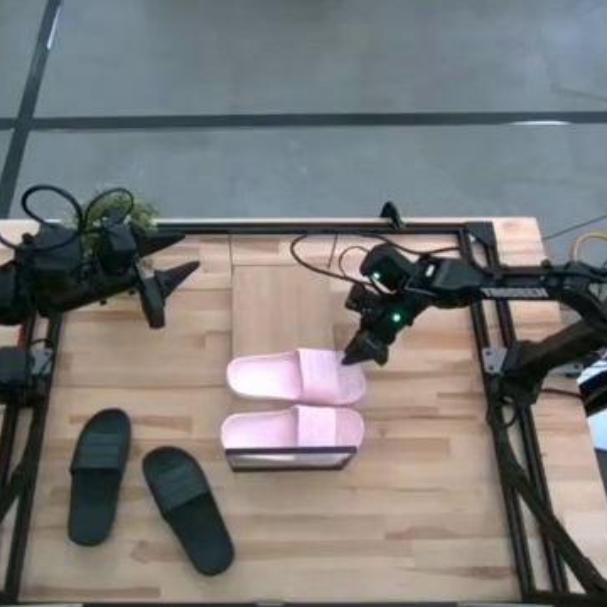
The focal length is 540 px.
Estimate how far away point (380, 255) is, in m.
0.87
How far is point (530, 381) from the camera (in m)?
0.89
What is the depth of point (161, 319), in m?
0.70
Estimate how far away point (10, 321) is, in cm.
68.9
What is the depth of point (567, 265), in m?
0.71
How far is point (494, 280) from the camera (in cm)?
76.6
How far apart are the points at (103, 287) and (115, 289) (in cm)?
1.6
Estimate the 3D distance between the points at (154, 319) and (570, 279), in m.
0.54
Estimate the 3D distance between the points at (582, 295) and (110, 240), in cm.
60.1
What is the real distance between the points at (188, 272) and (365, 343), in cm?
31.4
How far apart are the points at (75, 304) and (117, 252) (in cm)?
10.0
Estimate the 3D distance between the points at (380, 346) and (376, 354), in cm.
1.5
